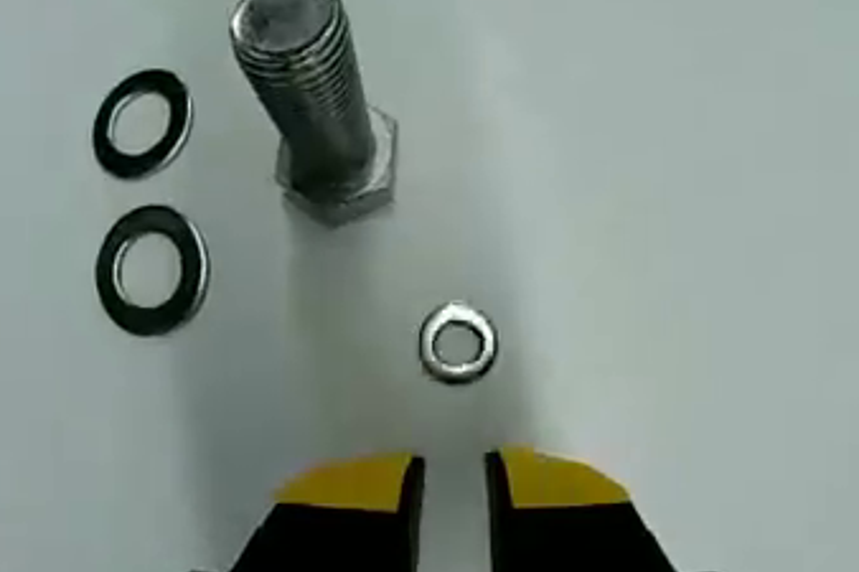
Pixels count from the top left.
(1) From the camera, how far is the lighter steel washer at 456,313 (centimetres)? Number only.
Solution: 13.6
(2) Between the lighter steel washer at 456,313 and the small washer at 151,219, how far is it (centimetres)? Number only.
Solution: 9.0
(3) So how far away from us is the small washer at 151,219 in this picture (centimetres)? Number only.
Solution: 14.0
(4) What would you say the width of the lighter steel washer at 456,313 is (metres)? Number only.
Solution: 0.019
